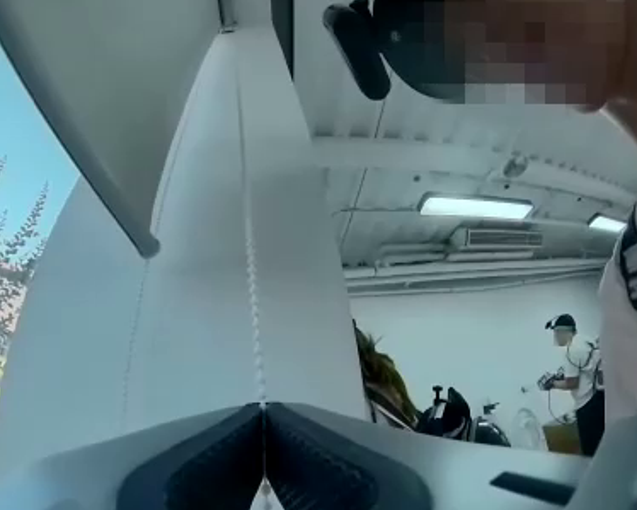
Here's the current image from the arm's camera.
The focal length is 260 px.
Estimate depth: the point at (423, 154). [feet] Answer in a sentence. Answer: It's about 5.9 feet away.
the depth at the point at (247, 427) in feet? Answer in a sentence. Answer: That's 0.3 feet.
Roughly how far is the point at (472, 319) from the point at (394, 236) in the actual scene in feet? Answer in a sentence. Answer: I'd say 4.7 feet.
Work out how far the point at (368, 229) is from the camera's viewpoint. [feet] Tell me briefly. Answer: About 8.4 feet from the camera.
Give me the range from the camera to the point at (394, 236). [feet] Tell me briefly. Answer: 8.8 feet from the camera.
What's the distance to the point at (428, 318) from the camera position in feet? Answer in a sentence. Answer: The camera is 9.5 feet from the point at (428, 318).
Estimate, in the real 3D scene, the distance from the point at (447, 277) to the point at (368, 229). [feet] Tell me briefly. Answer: About 3.5 feet, straight-line.
